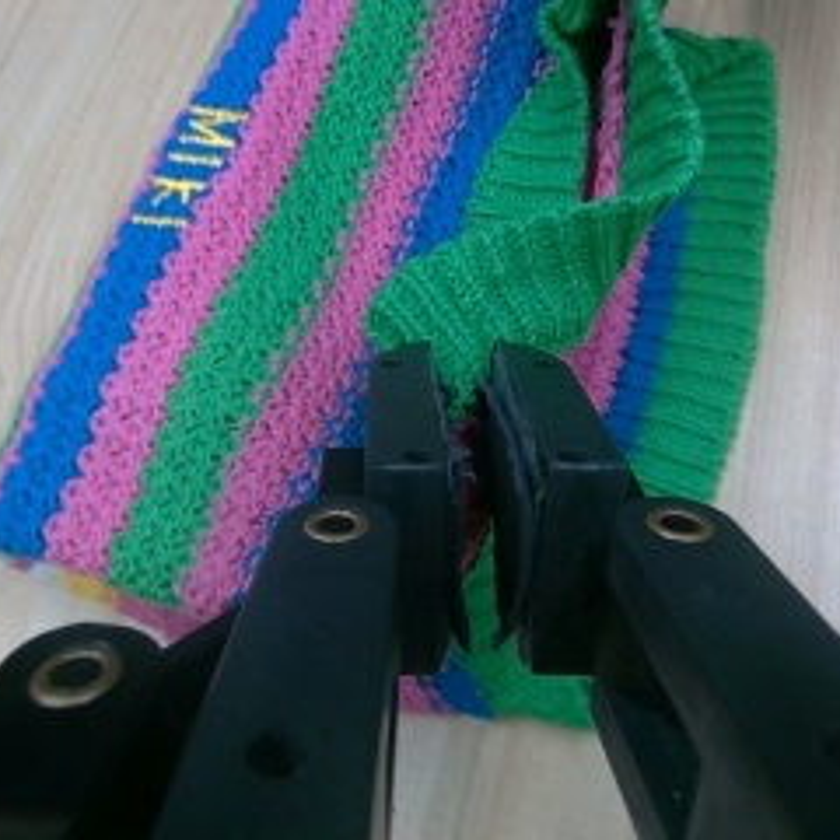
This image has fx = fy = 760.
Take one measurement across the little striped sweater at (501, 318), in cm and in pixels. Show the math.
True size: about 12.8 cm
Opposite edges: (71, 318), (757, 318)
Size in pixels = 757 - 71 = 686 px
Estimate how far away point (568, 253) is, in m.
0.12
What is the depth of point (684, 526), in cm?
7.5
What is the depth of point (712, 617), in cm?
6.1
